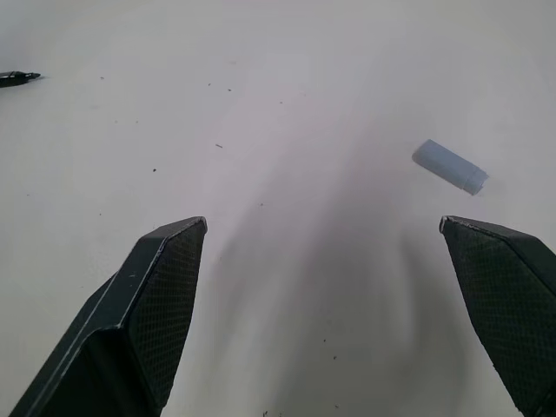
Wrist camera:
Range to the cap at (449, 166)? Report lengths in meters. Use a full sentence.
The distance from the camera to the cap at (449, 166) is 0.150 meters.
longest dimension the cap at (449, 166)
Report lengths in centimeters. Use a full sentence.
At its longest, the cap at (449, 166) measures roughly 3.2 centimeters.
